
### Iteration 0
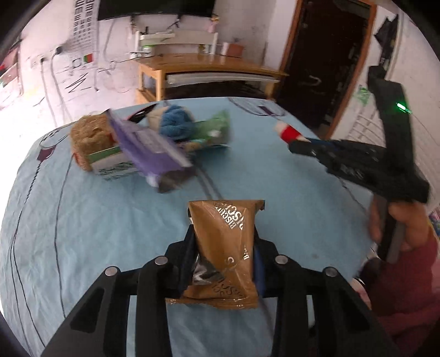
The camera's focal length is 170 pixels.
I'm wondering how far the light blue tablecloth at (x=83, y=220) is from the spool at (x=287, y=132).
approx 24.7cm
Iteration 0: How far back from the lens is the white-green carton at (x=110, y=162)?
That's 12.2cm.

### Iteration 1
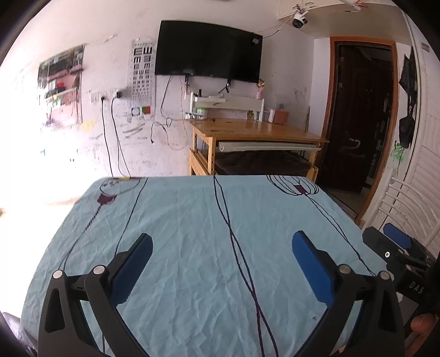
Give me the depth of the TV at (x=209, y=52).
It's 109.9cm away.
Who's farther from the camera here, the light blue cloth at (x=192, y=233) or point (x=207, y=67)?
Point (x=207, y=67) is further away.
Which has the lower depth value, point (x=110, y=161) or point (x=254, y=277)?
Pretty sure it's point (x=254, y=277).
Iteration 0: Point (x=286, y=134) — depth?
19.5cm from the camera.
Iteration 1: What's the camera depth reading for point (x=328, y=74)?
134.2cm from the camera.
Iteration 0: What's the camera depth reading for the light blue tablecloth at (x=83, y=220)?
Maybe 11.5cm.
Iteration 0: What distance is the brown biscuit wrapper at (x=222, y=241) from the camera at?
Around 9.7cm.
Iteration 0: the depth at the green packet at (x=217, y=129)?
It's roughly 14.6cm from the lens.
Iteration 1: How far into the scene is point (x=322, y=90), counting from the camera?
151.2cm.
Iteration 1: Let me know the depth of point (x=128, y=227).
The depth is 23.1cm.
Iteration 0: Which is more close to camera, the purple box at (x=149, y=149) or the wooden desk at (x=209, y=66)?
The purple box is closest.
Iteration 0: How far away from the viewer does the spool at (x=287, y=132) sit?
Around 19.4cm.
